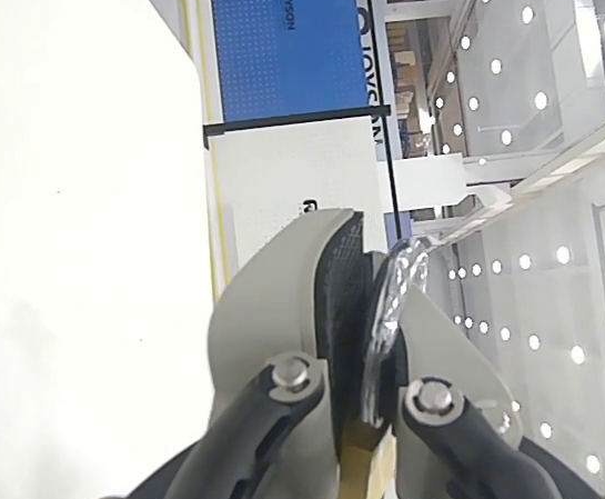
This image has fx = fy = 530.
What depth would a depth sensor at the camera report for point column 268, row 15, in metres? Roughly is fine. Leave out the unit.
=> 2.88
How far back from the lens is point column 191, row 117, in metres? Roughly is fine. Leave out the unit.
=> 0.71
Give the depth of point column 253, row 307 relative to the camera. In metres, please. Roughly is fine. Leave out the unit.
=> 0.14
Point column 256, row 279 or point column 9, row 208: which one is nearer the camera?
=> point column 256, row 279
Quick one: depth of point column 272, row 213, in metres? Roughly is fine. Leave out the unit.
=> 2.80
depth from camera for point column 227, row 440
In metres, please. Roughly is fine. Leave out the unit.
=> 0.10
